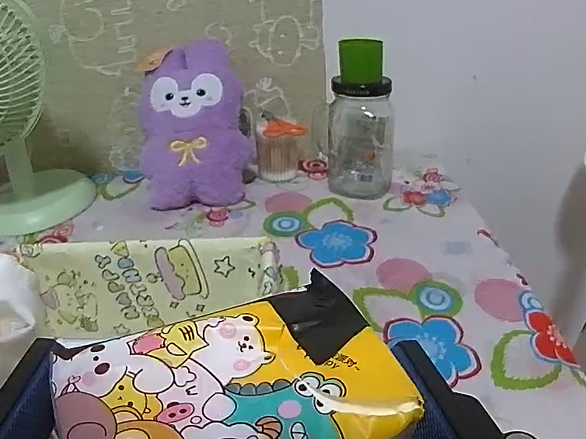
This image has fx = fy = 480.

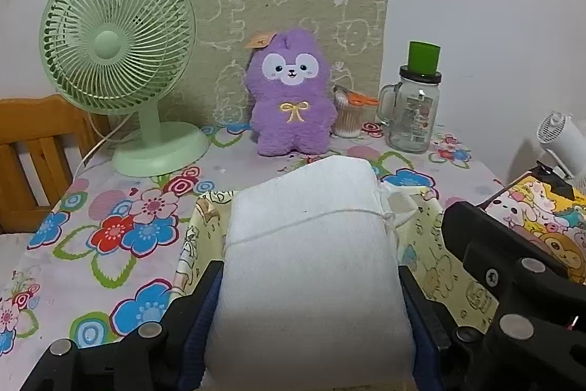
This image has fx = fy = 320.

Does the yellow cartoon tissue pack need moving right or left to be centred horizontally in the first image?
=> Right
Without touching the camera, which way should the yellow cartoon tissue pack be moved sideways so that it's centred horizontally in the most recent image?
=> Left
